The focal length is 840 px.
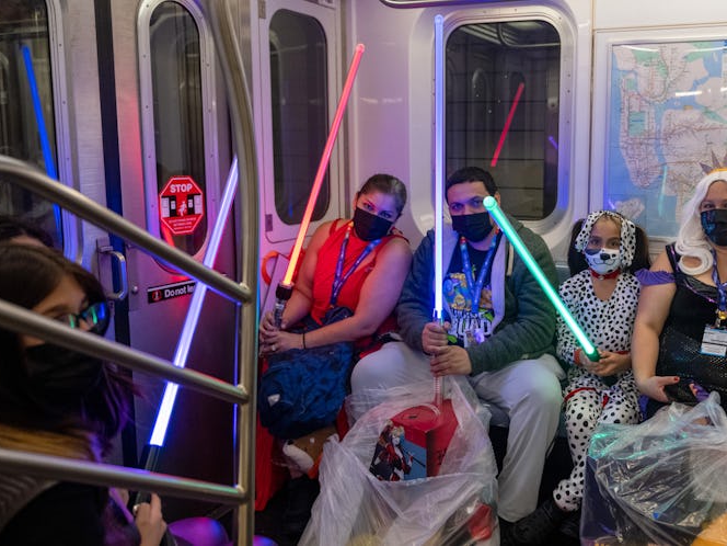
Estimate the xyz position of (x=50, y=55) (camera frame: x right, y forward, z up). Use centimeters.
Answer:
(-107, 286, 74)

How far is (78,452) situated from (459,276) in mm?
2742

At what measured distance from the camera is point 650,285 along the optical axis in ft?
11.1

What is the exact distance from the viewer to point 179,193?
11.3ft

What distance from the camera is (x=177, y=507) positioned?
12.0 ft

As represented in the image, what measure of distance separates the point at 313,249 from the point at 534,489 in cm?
156

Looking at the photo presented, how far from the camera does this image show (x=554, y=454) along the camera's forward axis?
3.65 m

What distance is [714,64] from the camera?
12.5ft

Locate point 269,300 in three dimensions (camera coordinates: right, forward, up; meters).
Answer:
(-0.47, 4.20, -0.14)

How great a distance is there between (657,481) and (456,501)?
73 centimetres

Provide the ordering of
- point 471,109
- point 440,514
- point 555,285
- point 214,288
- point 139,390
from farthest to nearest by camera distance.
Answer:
point 471,109 → point 555,285 → point 440,514 → point 139,390 → point 214,288

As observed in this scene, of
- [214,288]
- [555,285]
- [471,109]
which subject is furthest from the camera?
[471,109]

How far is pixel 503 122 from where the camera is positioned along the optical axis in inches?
169

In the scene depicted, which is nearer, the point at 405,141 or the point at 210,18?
the point at 210,18

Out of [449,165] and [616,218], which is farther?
[449,165]

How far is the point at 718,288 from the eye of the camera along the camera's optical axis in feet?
10.4

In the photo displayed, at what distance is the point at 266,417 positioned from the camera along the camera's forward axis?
11.7 feet

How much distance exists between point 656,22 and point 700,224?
115 cm

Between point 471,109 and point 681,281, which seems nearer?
point 681,281

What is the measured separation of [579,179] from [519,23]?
0.83m

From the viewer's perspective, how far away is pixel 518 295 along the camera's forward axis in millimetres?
3732

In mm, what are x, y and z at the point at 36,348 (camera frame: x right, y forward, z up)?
(-433, 1112, -99)

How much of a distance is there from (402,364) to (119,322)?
1255mm
